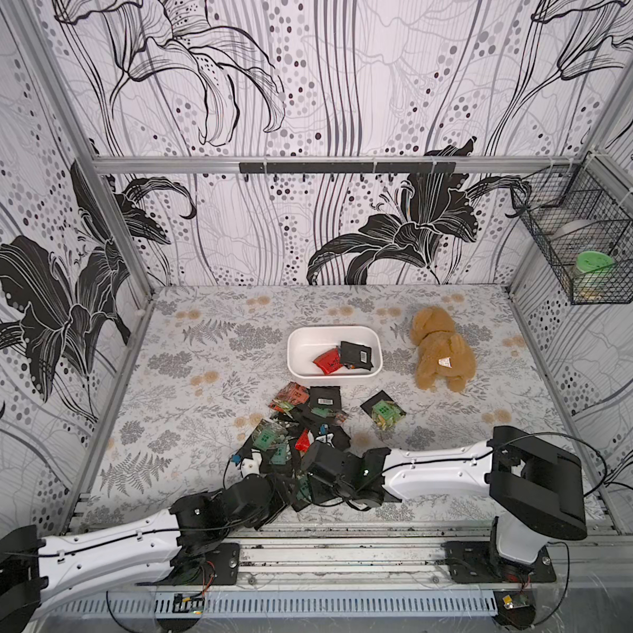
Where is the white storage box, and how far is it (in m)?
(304, 344), 1.073 m
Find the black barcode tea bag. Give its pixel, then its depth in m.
(325, 401), 0.951 m
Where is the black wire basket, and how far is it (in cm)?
(603, 246), 91.3 cm
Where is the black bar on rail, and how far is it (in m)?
(422, 168), 0.921 m
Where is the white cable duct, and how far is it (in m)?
(64, 606), 0.718 m
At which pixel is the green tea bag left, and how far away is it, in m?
(269, 435), 0.917 m
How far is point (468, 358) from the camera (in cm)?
92.5
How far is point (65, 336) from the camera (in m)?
0.868
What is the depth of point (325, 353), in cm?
105.3
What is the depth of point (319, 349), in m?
1.090
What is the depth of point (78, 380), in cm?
92.0
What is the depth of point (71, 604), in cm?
71.9
